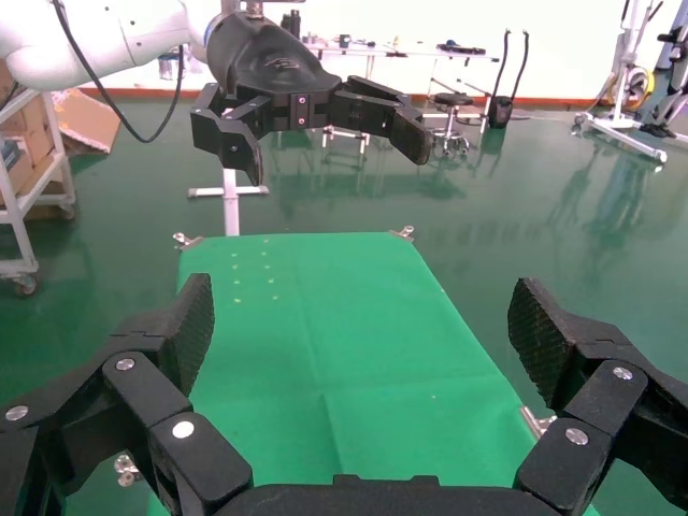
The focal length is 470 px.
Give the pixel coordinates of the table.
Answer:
(328, 345)

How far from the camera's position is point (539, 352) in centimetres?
13.1

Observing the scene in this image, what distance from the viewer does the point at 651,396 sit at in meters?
0.100

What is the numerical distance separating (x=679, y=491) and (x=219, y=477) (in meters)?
0.091

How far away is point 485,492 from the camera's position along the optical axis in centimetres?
7.0

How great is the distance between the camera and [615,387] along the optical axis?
0.097 metres

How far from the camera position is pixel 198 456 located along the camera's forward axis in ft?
0.252

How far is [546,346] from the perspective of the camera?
4.96 inches

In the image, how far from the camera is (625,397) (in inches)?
3.72

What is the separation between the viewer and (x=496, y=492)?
0.230 feet

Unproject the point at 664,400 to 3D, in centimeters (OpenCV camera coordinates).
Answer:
(6.7, 3.0, 9.8)

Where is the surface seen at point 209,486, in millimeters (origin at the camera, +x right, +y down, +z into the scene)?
(-21, 35, 71)
